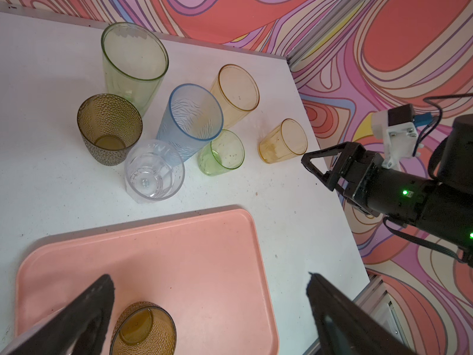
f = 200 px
With respect to the amber tumbler at pixel (110, 125), the fingertips show up on the right side of the frame.
Horizontal move in the image needed to bring the amber tumbler at pixel (110, 125) to the pink tray at pixel (187, 265): right.
Toward the amber tumbler at pixel (110, 125), the pink tray at pixel (187, 265) must move in the image in this vertical direction: up.
Compared with the jaws, the dimpled olive-brown tumbler at pixel (144, 330) is further to the left in the image.
Vertical direction in the photo, the dimpled olive-brown tumbler at pixel (144, 330) to the pink tray at pixel (187, 265): up.
